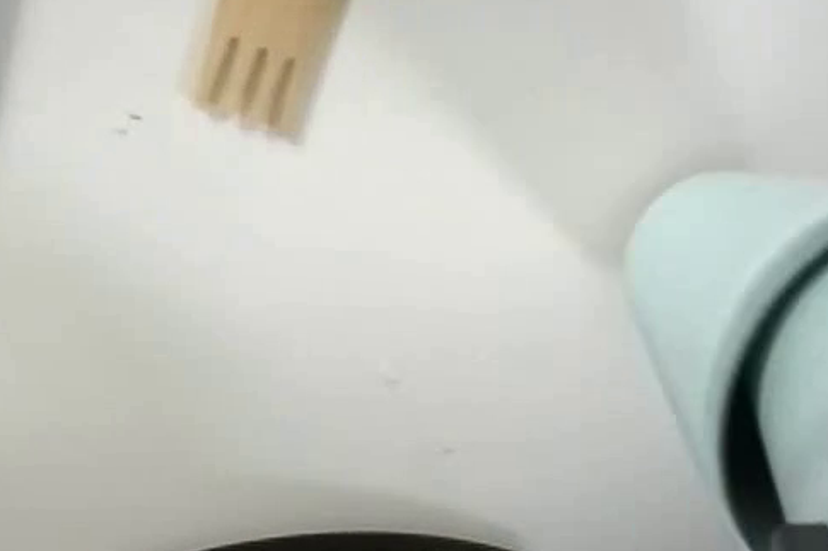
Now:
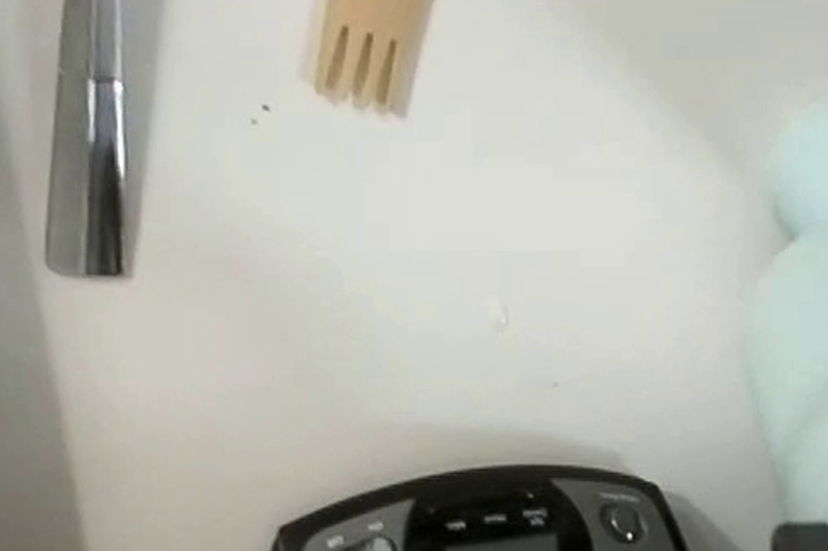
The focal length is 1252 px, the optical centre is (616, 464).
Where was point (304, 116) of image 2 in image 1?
[180, 132]
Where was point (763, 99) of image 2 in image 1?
[710, 165]
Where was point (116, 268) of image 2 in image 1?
out of view
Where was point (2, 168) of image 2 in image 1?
out of view
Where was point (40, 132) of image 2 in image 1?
out of view
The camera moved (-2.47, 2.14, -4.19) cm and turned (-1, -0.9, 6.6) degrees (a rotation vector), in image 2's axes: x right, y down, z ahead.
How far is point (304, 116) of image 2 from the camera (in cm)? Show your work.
Same point in image 1: (180, 132)
Lens distortion: small
With the camera's turn undone = (180, 132) rotated by (1, 0.9, -6.6) degrees = (164, 162)
Shift in x = 164 − 304 = -140 px
Pixels from centre = 164 − 616 = -452 px
Depth = (focal length × move right − pixels from centre × move ahead) / shift = (1252 × (-2.47) − (-452) × (-4.19)) / (-140) = (-3092.44 − 1893.88) / (-140) = -4986.32 / (-140) = 35.6 cm
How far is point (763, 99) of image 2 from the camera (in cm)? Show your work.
Same point in image 1: (710, 165)
Lens distortion: small
With the camera's turn undone = (710, 165) rotated by (1, 0.9, -6.6) degrees = (694, 131)
Shift in x = 694 − 763 = -69 px
Pixels from centre = 694 − 616 = 78 px
Depth = (focal length × move right − pixels from centre × move ahead) / shift = (1252 × (-2.47) − 78 × (-4.19)) / (-69) = (-3092.44 − (-326.82)) / (-69) = -2765.62 / (-69) = 40.1 cm
